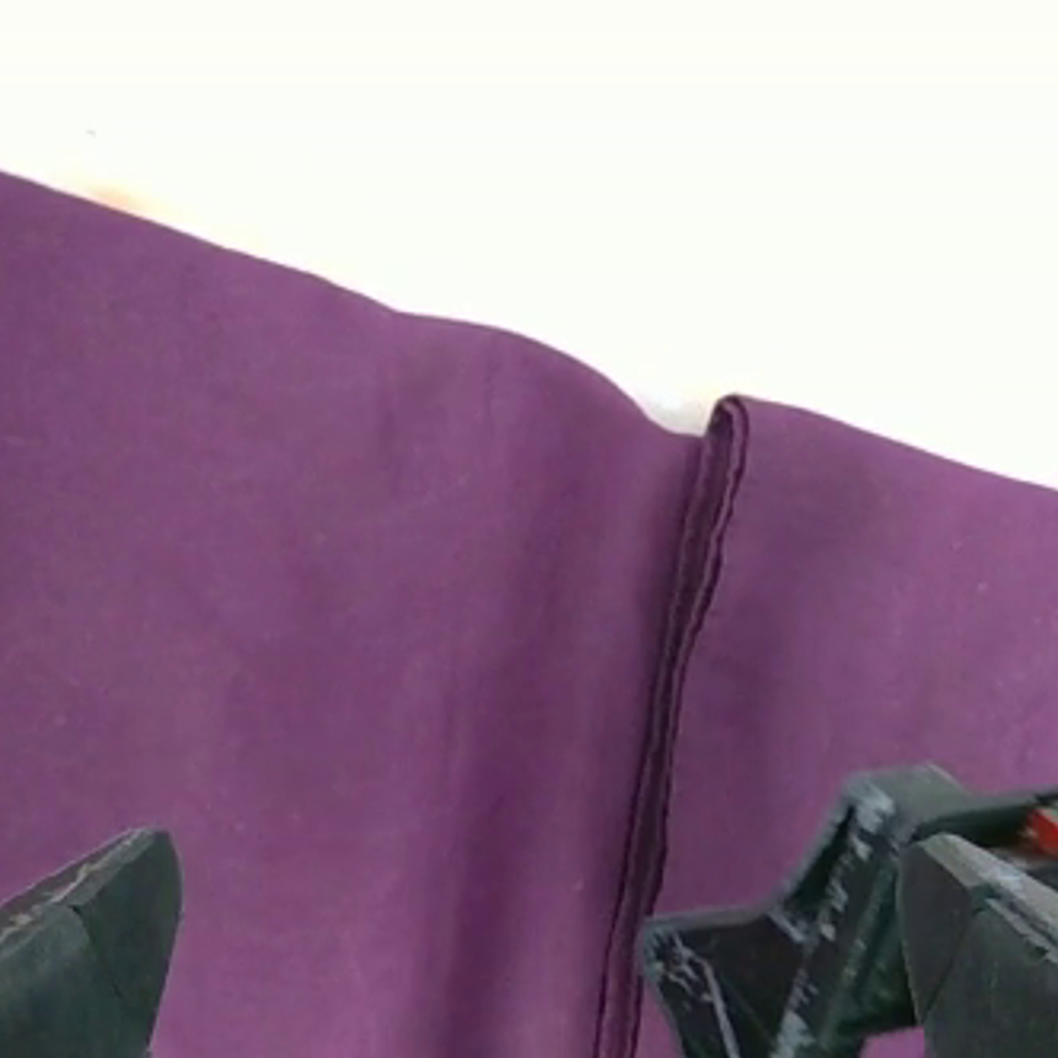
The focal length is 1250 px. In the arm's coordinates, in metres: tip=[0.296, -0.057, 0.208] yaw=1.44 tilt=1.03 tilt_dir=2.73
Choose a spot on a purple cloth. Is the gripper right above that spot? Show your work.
Purple cloth: at (52, 524)
Spot straight below the gripper: (234, 845)
Offset right in the image ≈ -0.049 m
Offset up in the image ≈ 0.079 m
Image right, in the arm's axes = (cos(yaw), sin(yaw)) = (cos(1.44), sin(1.44)) = (0.130, 0.991)
Image up, in the arm's axes = (-sin(yaw), cos(yaw)) = (-0.991, 0.130)
Move = offset right * image right + offset up * image up = -0.049 * (0.130, 0.991) + 0.079 * (-0.991, 0.130) = (-0.085, -0.038) m
Target = tip + move = (0.296, -0.057) + (-0.085, -0.038) = (0.211, -0.095) m
Distance to move = sqrt((-0.085)^2 + (-0.038)^2) = 0.093 m
Lined up (within 0.02 m)? 0.093 >= 0.02, so no
